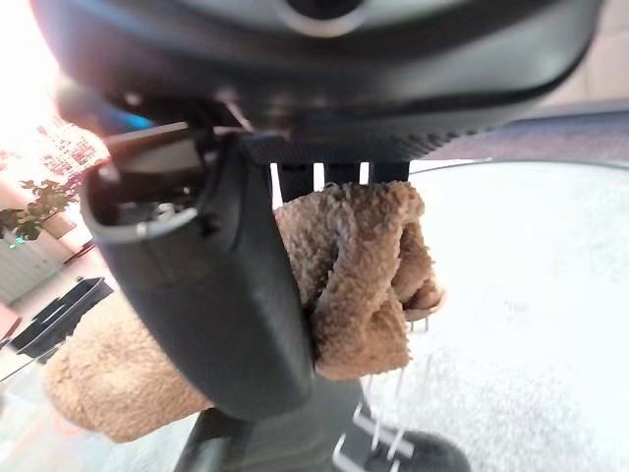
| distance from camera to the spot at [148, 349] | 0.127 metres. |
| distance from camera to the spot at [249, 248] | 0.067 metres. |
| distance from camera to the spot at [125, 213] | 0.062 metres. |
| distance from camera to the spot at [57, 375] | 0.142 metres. |
